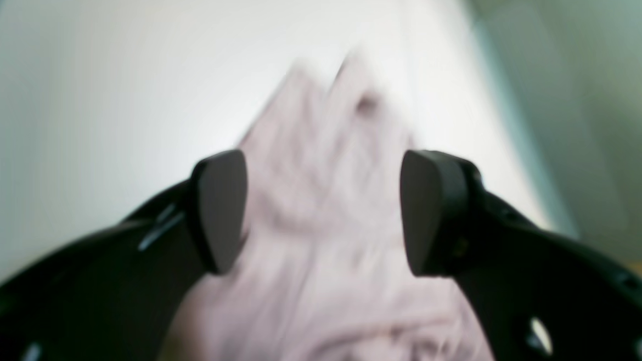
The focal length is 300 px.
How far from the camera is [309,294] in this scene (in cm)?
23.0

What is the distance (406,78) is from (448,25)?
0.208 meters

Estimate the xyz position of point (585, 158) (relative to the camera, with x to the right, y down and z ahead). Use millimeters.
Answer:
(571, -46, 626)

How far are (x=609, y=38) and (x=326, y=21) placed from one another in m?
0.518

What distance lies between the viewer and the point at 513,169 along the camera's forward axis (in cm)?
58.1

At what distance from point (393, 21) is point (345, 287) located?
0.372 metres

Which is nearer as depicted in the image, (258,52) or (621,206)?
(258,52)

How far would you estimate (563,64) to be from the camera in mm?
556

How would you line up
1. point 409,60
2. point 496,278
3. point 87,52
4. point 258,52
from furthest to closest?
point 409,60 → point 258,52 → point 87,52 → point 496,278

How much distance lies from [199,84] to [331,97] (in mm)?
133

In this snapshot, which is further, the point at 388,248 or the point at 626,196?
the point at 626,196

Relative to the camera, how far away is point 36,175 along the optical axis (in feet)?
0.557

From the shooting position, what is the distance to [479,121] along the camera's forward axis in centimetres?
52.9

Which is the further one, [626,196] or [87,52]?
[626,196]

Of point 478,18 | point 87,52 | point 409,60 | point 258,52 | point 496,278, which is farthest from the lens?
point 478,18

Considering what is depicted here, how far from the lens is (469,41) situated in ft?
1.887

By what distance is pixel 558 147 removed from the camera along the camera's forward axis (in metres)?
0.643

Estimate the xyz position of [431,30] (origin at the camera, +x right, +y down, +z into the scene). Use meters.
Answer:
(0.180, -0.244, 0.488)

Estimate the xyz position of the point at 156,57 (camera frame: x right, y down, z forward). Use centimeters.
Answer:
(-12.1, -9.1, 22.3)

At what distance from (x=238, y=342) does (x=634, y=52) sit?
733 mm

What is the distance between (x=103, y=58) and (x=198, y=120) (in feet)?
0.227

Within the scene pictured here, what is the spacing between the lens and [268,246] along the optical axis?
0.227 meters

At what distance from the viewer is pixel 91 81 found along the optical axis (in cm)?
19.5
